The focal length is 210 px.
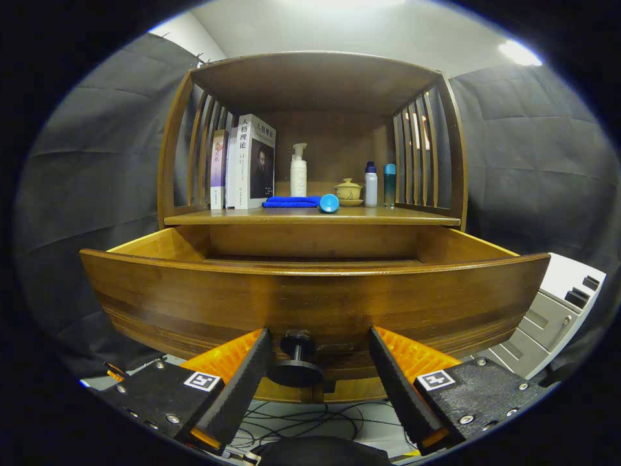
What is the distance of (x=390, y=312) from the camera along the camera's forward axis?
0.137 m

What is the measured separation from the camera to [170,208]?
0.324 meters

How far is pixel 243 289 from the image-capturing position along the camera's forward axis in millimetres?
134

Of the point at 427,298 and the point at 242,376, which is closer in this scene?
the point at 242,376

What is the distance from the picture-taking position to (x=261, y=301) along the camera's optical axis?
5.37 inches

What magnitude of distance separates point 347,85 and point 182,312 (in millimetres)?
602

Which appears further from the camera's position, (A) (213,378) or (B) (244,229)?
(B) (244,229)

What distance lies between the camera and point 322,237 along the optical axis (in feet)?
1.452

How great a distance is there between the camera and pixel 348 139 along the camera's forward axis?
24.04 inches

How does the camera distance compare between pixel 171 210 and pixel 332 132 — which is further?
pixel 332 132

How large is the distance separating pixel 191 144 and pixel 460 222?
56.3 centimetres

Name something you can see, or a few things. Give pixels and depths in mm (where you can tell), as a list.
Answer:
- knob [296,364]
- grey-white cabinet [552,318]
- pulled-out drawer [313,301]: 135 mm
- countertop [313,217]: 305 mm

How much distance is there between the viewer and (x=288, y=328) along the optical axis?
142 mm

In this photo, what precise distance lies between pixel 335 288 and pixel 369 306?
0.030 metres

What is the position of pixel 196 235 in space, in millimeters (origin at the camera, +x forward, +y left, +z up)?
(391, 235, -3)

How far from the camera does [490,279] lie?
129mm

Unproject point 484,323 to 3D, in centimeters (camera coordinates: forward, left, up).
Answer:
(14.2, -18.0, -10.6)

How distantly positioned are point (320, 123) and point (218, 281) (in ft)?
2.135
